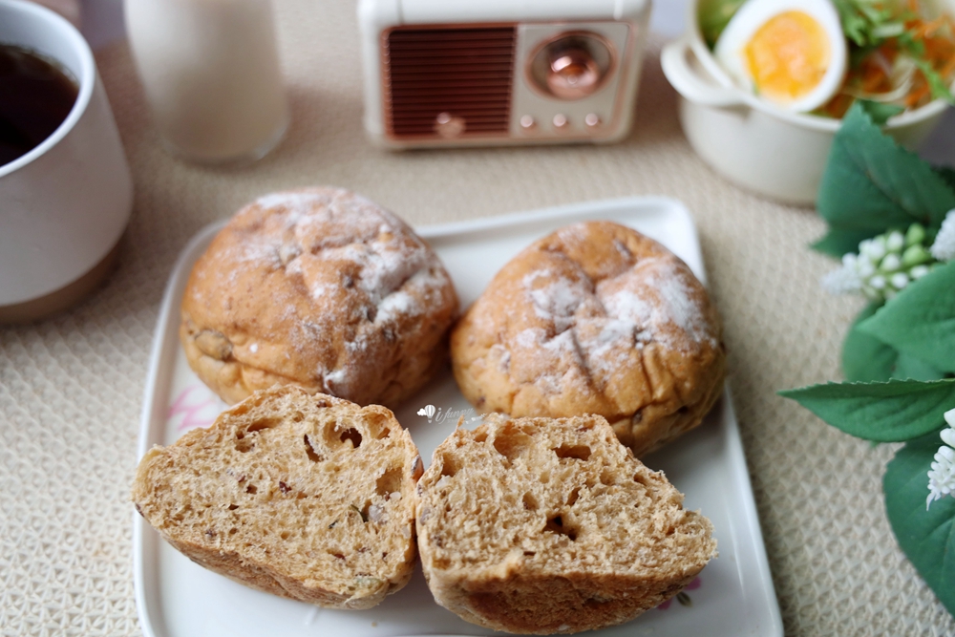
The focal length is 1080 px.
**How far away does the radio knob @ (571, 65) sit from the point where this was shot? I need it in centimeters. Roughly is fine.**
About 43 cm.

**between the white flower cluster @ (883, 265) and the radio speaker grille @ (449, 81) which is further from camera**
The radio speaker grille.

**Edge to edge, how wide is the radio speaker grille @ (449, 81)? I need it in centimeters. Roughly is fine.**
About 5 cm.

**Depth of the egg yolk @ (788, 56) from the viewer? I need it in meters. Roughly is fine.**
About 0.42 m.

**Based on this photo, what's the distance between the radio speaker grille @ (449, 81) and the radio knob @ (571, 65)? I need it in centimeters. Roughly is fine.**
About 5 cm.

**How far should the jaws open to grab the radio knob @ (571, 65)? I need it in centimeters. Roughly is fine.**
About 4 cm.

